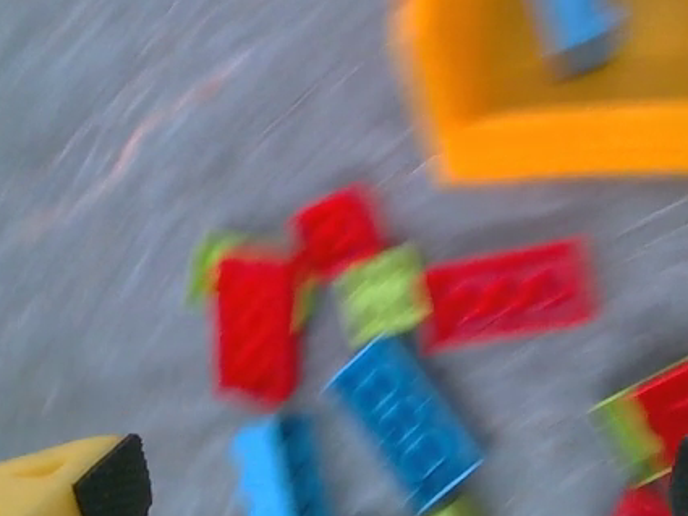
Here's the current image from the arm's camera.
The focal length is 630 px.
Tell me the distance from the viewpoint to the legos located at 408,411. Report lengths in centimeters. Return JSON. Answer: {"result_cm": 25.4}
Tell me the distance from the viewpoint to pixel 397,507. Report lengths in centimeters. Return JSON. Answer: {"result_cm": 27.4}
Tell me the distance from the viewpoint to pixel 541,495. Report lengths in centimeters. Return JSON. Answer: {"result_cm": 24.9}
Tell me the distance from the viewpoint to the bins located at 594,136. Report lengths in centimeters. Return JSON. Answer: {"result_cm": 21.4}
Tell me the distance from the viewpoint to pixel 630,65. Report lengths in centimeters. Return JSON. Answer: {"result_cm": 24.7}
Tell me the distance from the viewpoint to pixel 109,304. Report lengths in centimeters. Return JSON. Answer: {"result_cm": 35.6}
